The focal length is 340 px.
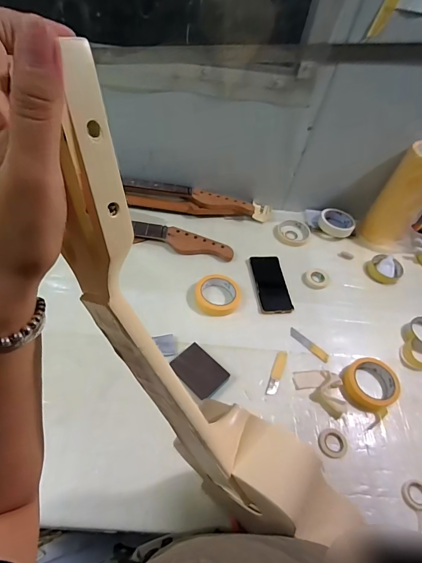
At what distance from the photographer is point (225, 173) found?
956 mm

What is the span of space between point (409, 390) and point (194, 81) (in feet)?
2.652

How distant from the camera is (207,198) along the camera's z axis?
0.943m

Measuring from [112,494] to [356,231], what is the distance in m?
0.887

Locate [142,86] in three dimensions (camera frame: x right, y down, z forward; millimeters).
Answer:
(-161, -441, 804)

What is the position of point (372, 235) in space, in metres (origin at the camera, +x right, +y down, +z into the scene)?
(0.433, -0.119, 0.960)

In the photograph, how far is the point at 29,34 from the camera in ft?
0.412

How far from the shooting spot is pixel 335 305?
82.5 cm

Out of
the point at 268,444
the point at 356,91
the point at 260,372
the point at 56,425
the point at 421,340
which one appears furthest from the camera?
the point at 356,91

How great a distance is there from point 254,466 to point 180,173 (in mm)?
771

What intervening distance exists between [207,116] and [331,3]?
31.3 cm

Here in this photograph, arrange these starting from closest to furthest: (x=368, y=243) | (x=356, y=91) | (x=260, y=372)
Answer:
(x=260, y=372)
(x=356, y=91)
(x=368, y=243)

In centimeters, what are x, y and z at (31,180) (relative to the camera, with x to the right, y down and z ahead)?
(-7.4, -4.1, 13.9)

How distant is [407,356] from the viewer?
0.729 meters

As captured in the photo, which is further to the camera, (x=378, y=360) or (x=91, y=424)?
(x=378, y=360)

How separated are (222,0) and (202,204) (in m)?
0.411

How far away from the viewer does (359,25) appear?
2.286 feet

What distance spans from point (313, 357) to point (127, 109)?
0.709m

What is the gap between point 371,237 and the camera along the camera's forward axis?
96.4 centimetres

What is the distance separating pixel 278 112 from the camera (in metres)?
0.840

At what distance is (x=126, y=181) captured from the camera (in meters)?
0.918

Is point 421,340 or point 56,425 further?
point 421,340

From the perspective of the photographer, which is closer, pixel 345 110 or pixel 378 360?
pixel 378 360
